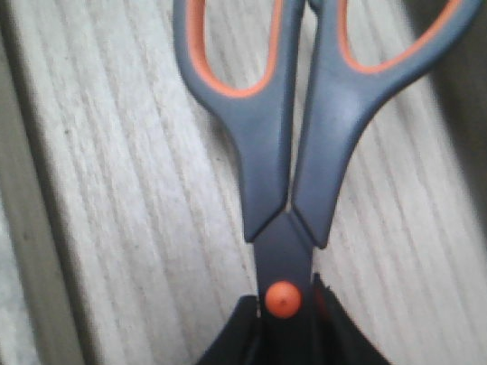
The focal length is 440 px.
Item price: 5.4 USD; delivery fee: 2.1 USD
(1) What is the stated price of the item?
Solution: 5.4 USD
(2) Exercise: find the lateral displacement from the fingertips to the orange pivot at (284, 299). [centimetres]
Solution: left: 0.2 centimeters
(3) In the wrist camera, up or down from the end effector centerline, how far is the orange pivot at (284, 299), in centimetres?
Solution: up: 1.6 centimeters
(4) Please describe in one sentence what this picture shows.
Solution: The picture shows a close-up of a pair of dark grey and orange scissors above a pale, streaked surface, with dark gripper fingers at the bottom edge.
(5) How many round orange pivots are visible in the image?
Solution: One pivot
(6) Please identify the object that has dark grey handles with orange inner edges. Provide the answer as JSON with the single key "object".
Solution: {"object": "scissors"}
